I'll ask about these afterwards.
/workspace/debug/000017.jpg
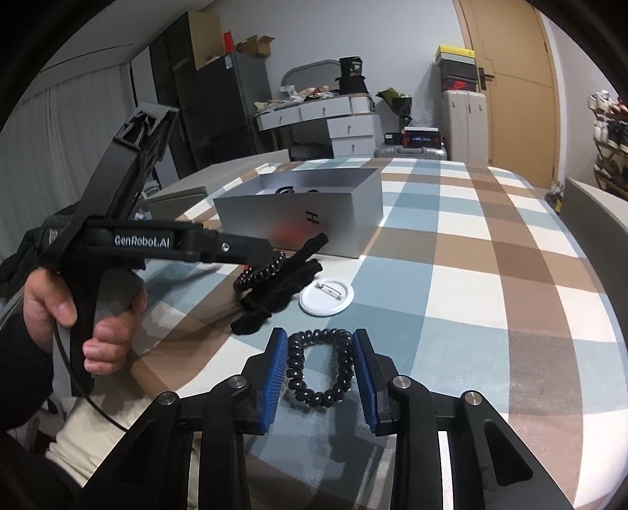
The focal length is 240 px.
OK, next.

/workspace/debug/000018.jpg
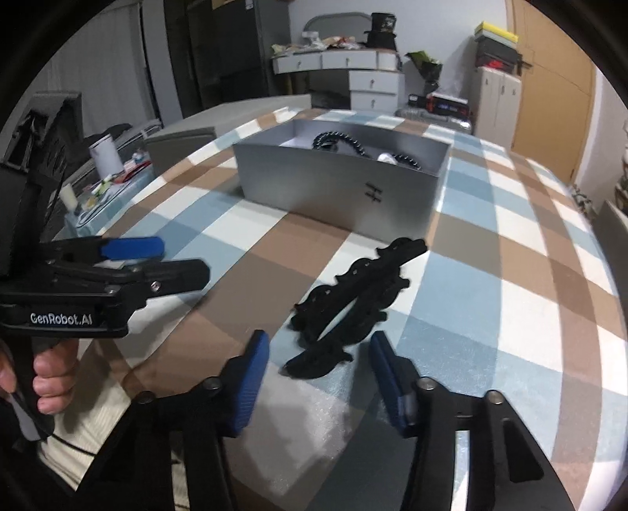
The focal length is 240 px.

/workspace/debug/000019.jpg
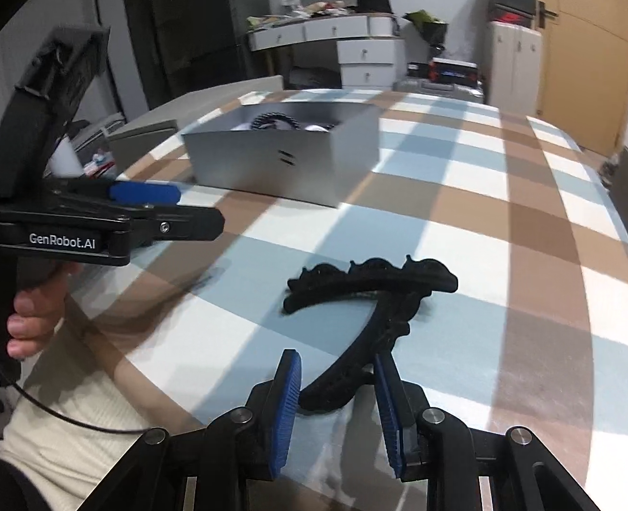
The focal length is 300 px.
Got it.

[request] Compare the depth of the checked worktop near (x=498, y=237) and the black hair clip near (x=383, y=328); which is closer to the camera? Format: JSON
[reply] {"answer": "black hair clip"}
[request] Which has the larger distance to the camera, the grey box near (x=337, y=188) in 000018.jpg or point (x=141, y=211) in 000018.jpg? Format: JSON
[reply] {"answer": "point (x=141, y=211) in 000018.jpg"}
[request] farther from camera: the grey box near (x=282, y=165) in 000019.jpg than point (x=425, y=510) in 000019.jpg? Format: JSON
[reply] {"answer": true}
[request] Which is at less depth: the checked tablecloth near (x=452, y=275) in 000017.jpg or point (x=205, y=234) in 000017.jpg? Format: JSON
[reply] {"answer": "point (x=205, y=234) in 000017.jpg"}
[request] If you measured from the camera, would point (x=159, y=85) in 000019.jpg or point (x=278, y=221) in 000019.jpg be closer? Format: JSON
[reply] {"answer": "point (x=278, y=221) in 000019.jpg"}
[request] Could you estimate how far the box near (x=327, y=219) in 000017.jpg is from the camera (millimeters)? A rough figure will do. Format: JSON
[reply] {"answer_mm": 213}
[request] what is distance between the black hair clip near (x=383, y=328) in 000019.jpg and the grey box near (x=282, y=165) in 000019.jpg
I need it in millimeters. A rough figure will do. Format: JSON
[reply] {"answer_mm": 159}
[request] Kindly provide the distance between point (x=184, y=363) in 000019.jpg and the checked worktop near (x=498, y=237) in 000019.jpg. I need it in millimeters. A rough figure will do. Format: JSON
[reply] {"answer_mm": 224}
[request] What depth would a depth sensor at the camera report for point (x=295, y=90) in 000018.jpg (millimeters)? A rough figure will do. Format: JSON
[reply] {"answer_mm": 1683}
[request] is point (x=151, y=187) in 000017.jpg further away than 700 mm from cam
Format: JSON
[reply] {"answer": true}
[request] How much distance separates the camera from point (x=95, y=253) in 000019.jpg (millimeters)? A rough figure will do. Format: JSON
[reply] {"answer_mm": 95}
